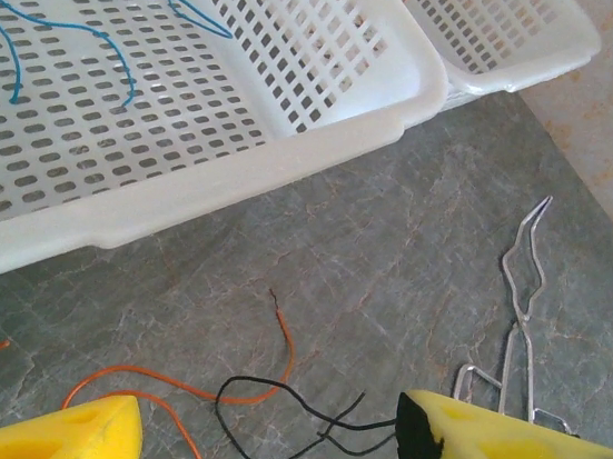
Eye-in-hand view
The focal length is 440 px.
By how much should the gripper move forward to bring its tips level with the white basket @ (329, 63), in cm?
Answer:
21.8 cm.
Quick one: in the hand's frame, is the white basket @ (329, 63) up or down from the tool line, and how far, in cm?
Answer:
Up: 6.0 cm.
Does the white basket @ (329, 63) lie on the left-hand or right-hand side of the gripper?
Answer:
Right.
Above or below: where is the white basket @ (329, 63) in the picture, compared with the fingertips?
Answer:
Above.
